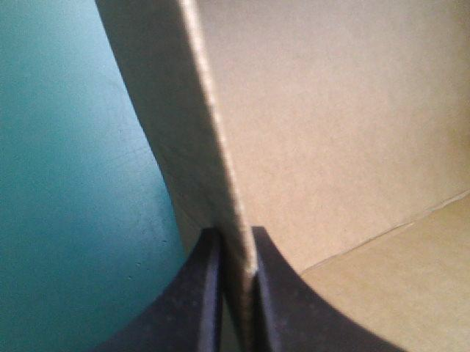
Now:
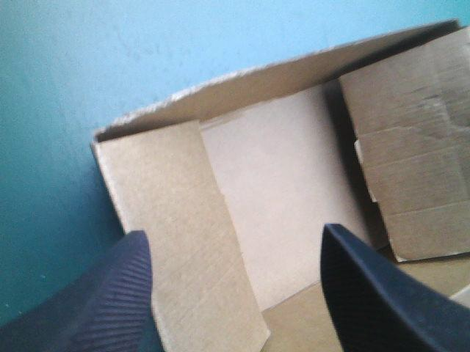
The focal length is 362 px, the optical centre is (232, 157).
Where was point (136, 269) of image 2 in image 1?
on the gripper
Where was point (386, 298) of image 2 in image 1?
on the gripper
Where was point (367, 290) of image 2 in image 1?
on the gripper
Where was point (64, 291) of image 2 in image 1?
on the gripper
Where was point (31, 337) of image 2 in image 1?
on the gripper
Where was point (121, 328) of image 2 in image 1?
on the gripper
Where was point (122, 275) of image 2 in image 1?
on the gripper
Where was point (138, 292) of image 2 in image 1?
on the gripper
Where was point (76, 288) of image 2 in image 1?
on the gripper
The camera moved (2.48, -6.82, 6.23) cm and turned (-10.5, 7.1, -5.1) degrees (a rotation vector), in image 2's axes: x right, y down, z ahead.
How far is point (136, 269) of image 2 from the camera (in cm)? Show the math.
Same point in image 1: it moves with the camera, so can't triangulate
Depth ≈ 10.3 cm
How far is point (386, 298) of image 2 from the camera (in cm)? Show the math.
Same point in image 1: it moves with the camera, so can't triangulate
Depth ≈ 7.5 cm
